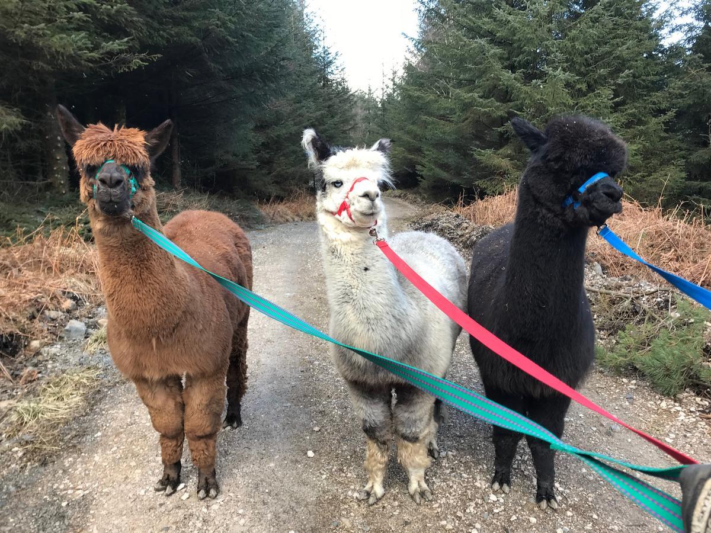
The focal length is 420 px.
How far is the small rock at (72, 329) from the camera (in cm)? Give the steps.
Endpoints: (62, 330), (86, 330)
True size ≈ 25.7 cm
Size in pixels = 86 - 62 = 24 px
Distance from the camera = focal length × true size / size in pixels = 420 × 25.7 / 24 = 449.8 cm
